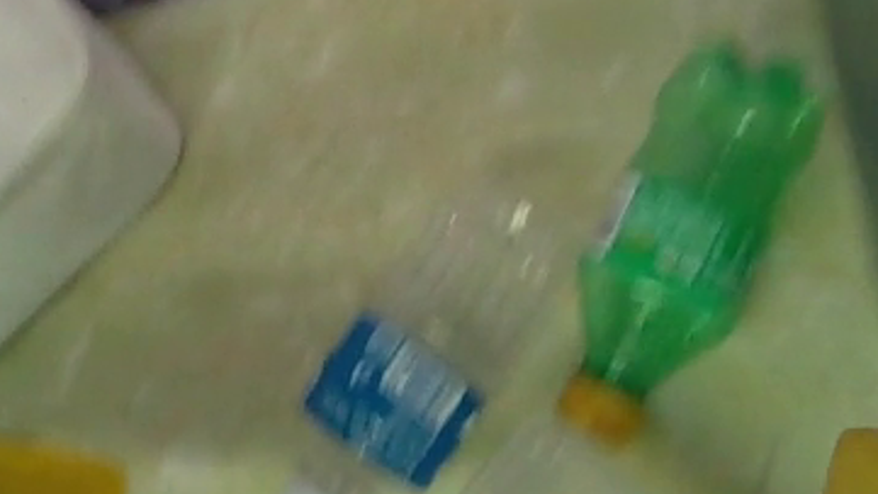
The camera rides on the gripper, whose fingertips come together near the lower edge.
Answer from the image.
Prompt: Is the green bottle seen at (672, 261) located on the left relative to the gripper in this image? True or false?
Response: false

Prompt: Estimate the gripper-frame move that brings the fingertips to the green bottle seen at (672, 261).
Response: right: 12.2 cm / down: 11.8 cm / forward: 22.0 cm

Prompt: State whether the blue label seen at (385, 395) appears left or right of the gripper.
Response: right

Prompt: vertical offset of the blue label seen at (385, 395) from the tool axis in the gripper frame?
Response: down: 17.3 cm

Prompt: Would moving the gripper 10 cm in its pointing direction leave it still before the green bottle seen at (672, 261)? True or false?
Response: true

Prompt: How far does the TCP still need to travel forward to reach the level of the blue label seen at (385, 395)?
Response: 21.2 cm

